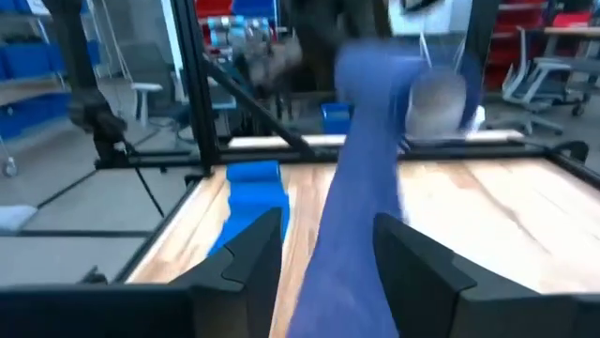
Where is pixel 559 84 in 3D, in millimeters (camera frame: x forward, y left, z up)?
(3023, -2598, 857)

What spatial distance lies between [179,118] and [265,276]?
2.947m

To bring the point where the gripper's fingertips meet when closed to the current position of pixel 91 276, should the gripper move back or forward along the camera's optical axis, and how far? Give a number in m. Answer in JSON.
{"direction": "forward", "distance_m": 0.230}

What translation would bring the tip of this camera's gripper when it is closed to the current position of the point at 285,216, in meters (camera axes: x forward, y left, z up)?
(0.376, 0.036, -0.055)

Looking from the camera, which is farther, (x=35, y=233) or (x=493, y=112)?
(x=493, y=112)

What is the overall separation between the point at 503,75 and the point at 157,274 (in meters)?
4.368

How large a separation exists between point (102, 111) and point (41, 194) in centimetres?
239.0

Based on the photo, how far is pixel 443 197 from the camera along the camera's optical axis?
0.516 meters

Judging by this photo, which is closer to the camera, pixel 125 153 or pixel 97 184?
pixel 125 153

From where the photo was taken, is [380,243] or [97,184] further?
[97,184]

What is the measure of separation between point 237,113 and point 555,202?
225.2 cm

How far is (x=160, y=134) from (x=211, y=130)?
3118mm

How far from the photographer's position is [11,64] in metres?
2.704

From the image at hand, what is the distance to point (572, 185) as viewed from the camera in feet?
1.730

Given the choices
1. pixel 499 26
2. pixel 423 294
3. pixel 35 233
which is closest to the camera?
pixel 423 294

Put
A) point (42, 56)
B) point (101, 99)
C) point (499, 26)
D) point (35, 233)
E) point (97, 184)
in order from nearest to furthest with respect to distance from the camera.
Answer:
point (101, 99) → point (35, 233) → point (97, 184) → point (42, 56) → point (499, 26)

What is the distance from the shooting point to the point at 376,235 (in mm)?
101

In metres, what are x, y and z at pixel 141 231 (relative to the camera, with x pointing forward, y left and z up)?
(1.857, 0.987, -0.377)

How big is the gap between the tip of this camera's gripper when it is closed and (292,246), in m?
0.329

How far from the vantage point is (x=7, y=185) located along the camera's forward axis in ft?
8.391

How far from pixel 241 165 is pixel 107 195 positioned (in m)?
2.207

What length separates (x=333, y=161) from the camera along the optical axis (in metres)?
0.666

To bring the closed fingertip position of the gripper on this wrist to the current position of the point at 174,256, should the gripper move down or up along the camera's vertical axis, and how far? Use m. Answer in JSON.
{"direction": "down", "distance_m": 0.101}

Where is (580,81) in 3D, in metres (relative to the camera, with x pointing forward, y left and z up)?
(3.130, -2.910, 0.925)

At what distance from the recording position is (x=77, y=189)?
8.023ft

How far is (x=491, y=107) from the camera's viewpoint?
11.219 feet

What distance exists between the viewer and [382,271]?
9.5 centimetres
